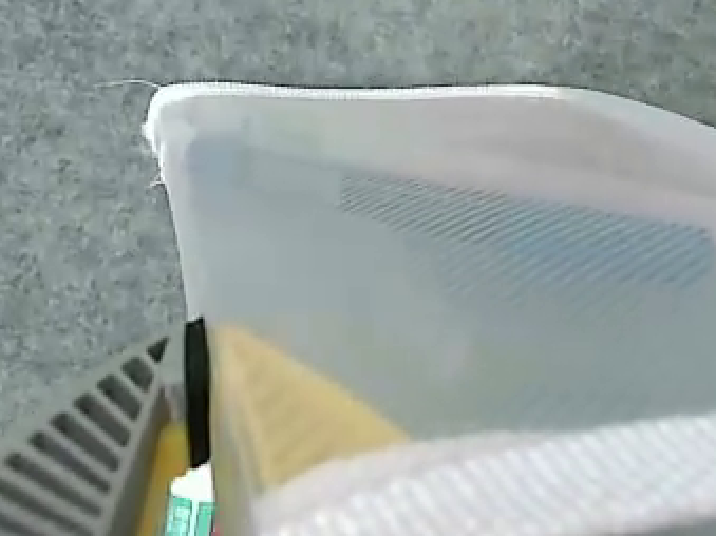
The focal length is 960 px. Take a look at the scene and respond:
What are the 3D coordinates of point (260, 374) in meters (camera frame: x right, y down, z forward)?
(-0.009, 0.010, 0.094)

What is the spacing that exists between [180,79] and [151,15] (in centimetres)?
2.2

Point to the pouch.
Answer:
(510, 277)

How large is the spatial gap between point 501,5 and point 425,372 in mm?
183

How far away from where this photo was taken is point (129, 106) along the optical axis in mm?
285

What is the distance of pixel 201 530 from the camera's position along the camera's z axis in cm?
28.1

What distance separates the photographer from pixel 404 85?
0.310 metres

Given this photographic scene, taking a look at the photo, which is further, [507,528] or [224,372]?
[224,372]

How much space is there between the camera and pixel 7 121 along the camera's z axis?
0.902 feet

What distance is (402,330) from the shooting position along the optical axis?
0.585 feet

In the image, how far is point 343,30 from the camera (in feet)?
1.000

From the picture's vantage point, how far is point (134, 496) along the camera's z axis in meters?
0.079

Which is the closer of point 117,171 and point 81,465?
point 81,465

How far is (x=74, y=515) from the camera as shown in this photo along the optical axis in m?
0.071

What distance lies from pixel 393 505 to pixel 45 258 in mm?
229

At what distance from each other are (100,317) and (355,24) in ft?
0.403

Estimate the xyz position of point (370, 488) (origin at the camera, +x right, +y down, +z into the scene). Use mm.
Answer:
(1, 16, 71)

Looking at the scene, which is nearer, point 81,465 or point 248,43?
point 81,465
